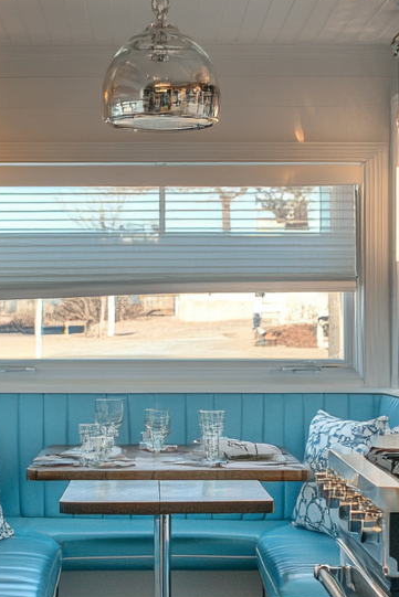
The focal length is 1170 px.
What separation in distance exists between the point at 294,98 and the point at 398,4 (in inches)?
34.4

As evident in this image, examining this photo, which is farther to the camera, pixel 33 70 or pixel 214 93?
pixel 33 70

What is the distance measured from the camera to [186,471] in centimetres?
384

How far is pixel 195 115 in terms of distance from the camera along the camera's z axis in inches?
146

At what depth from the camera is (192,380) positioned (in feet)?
17.8

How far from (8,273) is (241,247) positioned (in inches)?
42.9

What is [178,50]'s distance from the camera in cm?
367

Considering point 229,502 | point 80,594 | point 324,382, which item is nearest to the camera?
point 229,502

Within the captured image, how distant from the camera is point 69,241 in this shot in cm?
541

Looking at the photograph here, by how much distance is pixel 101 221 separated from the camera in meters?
5.43

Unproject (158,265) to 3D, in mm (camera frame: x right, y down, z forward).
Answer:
(-191, -154, 5420)

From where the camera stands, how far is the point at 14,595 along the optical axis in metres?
3.52

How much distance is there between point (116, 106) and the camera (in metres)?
3.73

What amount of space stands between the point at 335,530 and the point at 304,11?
204cm

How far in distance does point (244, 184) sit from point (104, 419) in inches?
63.3

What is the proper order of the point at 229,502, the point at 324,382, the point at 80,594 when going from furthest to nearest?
the point at 324,382 → the point at 80,594 → the point at 229,502

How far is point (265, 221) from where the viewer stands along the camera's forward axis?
5.47 metres

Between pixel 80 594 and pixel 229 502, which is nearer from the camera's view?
pixel 229 502

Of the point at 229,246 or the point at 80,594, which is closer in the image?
the point at 80,594

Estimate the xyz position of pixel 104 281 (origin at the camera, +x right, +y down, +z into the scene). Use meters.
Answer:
(-0.44, -0.08, 5.41)

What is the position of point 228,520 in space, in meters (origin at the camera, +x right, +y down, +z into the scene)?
(0.12, 0.91, 4.80)

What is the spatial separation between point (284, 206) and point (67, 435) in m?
1.48

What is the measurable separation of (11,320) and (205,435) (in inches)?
63.9
